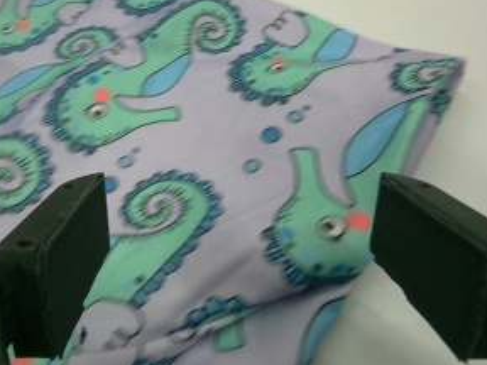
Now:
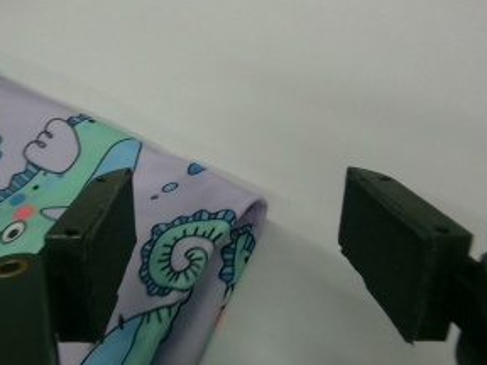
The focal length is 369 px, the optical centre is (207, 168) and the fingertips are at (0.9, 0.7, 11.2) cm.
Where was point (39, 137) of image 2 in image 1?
[275, 22]
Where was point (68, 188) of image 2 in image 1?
[301, 55]
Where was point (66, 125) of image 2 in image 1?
[295, 16]
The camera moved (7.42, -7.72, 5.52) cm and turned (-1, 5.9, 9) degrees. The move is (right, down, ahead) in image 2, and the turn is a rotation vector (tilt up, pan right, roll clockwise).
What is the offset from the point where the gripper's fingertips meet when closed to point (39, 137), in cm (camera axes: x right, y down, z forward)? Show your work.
Match in image 1: (275, 22)
Lens distortion: small
With the camera's turn undone = (275, 22) rotated by (1, -5.9, -9) degrees = (213, 10)
Disparity in x = 213 − 39 = 174 px
Pixels from centre = 213 − 207 = 6 px
Depth = (focal length × move right − pixels from centre × move ahead) ÷ disparity = (369 × 7.42 − 6 × 5.52) ÷ 174 = (2737.98 − 33.12) ÷ 174 = 2704.86 ÷ 174 = 15.5 cm
Right of the camera = (x − centre x) × depth ÷ focal length = (39 − 207) × 15.5 ÷ 369 = -7.1 cm
Down from the camera = (y − centre y) × depth ÷ focal length = (137 − 168) × 15.5 ÷ 369 = -1.3 cm
Offset = (right, down, depth) − fingertips = (-7.1, -1.3, 15.5) − (0.9, 0.7, 11.2) = (-8.0, -2.0, 4.3) cm
Between the fingers? no
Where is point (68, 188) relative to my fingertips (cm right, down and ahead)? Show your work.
Match in image 1: (301, 55)
Lens distortion: small
With the camera's turn undone = (301, 55) rotated by (1, -5.9, -9) degrees = (243, 40)
Disparity in x = 243 − 68 = 175 px
Pixels from centre = 243 − 207 = 36 px
Depth = (focal length × move right − pixels from centre × move ahead) ÷ disparity = (369 × 7.42 − 36 × 5.52) ÷ 175 = (2737.98 − 198.72) ÷ 175 = 2539.26 ÷ 175 = 14.5 cm
Right of the camera = (x − centre x) × depth ÷ focal length = (68 − 207) × 14.5 ÷ 369 = -5.5 cm
Down from the camera = (y − centre y) × depth ÷ focal length = (188 − 168) × 14.5 ÷ 369 = 0.8 cm
Offset = (right, down, depth) − fingertips = (-5.5, 0.8, 14.5) − (0.9, 0.7, 11.2) = (-6.4, 0.1, 3.3) cm
Between the fingers? no
